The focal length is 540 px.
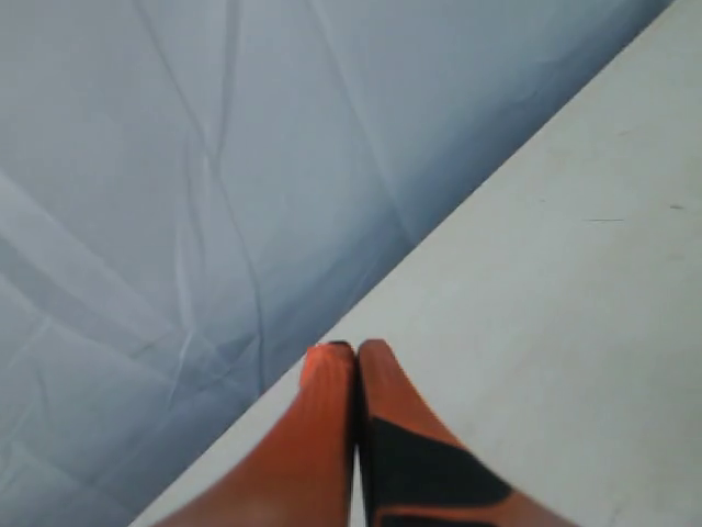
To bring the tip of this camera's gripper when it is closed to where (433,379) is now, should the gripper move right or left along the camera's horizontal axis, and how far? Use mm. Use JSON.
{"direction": "right", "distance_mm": 68}

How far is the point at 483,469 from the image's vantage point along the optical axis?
71 millimetres

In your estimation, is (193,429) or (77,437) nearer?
(77,437)

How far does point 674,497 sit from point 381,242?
357 mm

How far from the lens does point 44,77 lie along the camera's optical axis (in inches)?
13.76

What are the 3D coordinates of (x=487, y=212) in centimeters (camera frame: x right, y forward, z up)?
(14.4, 56.4, 2.8)

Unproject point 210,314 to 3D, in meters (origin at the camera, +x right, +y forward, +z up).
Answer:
(-0.130, 0.505, -0.070)

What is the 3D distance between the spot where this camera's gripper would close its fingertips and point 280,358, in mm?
477

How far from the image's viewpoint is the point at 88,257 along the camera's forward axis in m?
0.414

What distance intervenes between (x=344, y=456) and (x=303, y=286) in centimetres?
48.8

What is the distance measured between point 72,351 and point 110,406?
7.0cm

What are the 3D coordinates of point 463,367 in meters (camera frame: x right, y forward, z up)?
(0.094, 0.447, -0.106)

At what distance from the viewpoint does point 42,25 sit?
338mm

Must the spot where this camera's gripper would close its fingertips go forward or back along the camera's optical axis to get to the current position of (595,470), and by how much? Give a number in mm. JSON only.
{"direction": "forward", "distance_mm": 242}

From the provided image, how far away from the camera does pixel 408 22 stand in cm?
51.2

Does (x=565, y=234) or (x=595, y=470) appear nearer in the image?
(x=595, y=470)

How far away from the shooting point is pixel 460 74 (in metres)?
0.585

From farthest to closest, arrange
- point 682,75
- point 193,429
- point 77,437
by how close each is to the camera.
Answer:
point 682,75 → point 193,429 → point 77,437

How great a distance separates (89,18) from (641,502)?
466 millimetres

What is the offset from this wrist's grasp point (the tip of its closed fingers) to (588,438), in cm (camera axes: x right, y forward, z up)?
(16.4, 25.8, -10.6)

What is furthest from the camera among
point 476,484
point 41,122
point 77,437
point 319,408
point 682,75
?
point 682,75

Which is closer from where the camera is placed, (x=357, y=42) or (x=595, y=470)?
(x=595, y=470)

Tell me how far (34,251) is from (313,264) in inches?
9.98

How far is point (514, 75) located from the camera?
64.2 centimetres

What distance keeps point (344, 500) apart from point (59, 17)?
37.1cm

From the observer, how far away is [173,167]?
42.7 cm

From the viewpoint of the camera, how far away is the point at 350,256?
589mm
